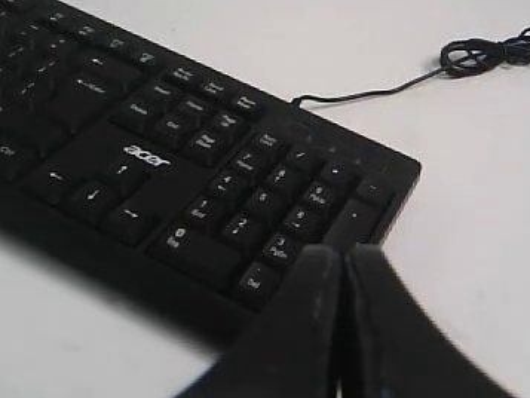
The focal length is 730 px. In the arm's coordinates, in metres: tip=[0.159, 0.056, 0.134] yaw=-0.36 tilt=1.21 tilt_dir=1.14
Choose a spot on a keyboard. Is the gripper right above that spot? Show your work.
Keyboard: pixel (178, 184)
Where the gripper would land: below the picture
Offset right in the picture ≈ -0.041 m
Offset up in the picture ≈ 0.163 m
Picture right, in the arm's axes = (cos(yaw), sin(yaw)) = (cos(-0.36), sin(-0.36)) = (0.936, -0.352)
Picture up, in the arm's axes = (-sin(yaw), cos(yaw)) = (0.352, 0.936)
Move = offset right × picture right + offset up × picture up = -0.041 × (0.936, -0.352) + 0.163 × (0.352, 0.936) = (0.019, 0.167) m
Target = tip + move = (0.159, 0.056) + (0.019, 0.167) = (0.178, 0.223) m
Distance to move = √(0.019² + 0.167²) = 0.168 m
Lined up (within 0.02 m)? 0.168 ≥ 0.02, so no
